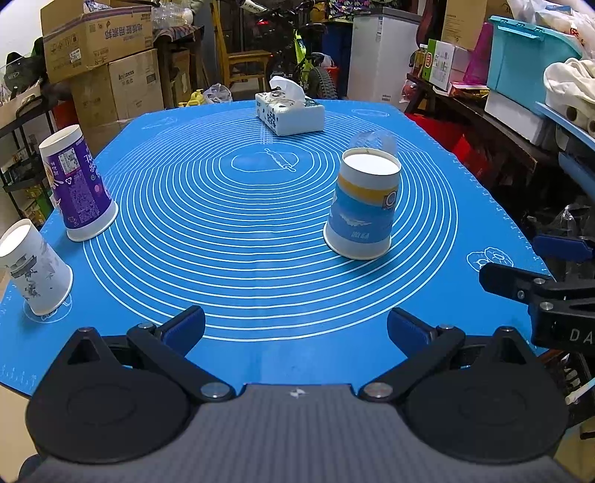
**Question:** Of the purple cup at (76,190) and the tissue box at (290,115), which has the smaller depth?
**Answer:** purple cup

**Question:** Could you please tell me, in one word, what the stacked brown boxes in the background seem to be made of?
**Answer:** Cardboard

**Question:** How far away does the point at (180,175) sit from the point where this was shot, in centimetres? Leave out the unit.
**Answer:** 35.5

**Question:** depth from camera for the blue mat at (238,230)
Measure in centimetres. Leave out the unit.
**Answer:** 27.6

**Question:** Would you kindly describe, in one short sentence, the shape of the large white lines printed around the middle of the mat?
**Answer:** They form a set of concentric circles.

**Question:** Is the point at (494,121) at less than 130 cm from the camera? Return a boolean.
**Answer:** true

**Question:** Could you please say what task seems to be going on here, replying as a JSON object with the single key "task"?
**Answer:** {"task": "handling paper cups on a table with a gripper"}

